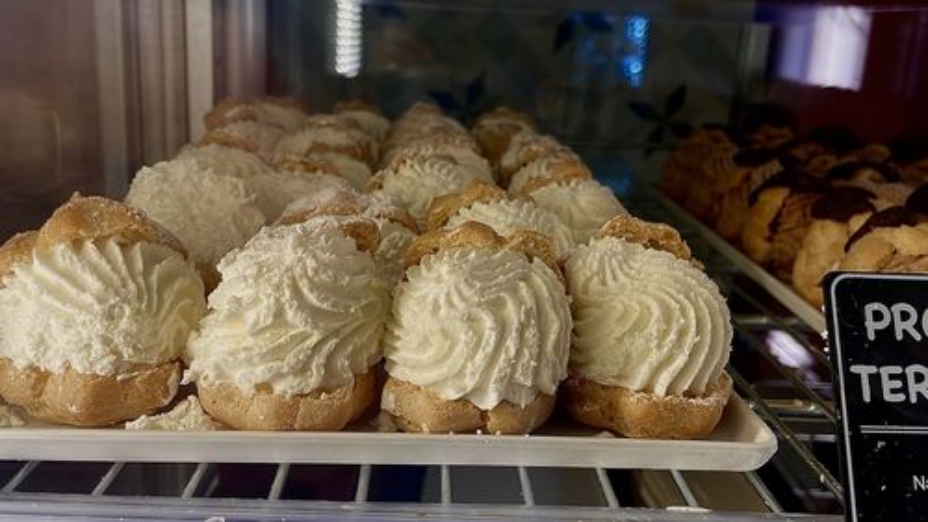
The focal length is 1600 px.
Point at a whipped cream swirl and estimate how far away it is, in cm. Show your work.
Pixel: (292, 313)
Endpoints: (190, 366), (375, 270)
Size in pixels = sqrt((375 - 190)^2 + (366 - 270)^2) = 208 px
Actual size ≈ 8.0 cm
Depth = focal length * actual size / size in pixels = 1600 * 8.0 / 208 = 61.5 cm
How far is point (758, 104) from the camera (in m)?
1.14
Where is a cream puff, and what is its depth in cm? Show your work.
Pixel: (644, 335)
Endpoints: (622, 216), (665, 437)
Size in pixels = sqrt((665 - 622)^2 + (437 - 216)^2) = 225 px
Actual size ≈ 8.8 cm
Depth = focal length * actual size / size in pixels = 1600 * 8.8 / 225 = 62.6 cm
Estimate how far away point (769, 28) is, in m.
1.12
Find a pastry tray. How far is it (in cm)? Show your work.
Pixel: (748, 266)
Endpoints: (648, 188), (824, 327)
Size in pixels = sqrt((824 - 648)^2 + (327 - 188)^2) = 224 px
Actual size ≈ 11.8 cm
Depth = focal length * actual size / size in pixels = 1600 * 11.8 / 224 = 84.3 cm
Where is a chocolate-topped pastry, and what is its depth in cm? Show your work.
Pixel: (828, 236)
Endpoints: (800, 294), (854, 186)
Size in pixels = sqrt((854 - 800)^2 + (294 - 186)^2) = 121 px
Actual size ≈ 6.4 cm
Depth = focal length * actual size / size in pixels = 1600 * 6.4 / 121 = 84.6 cm
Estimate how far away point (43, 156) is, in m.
0.72
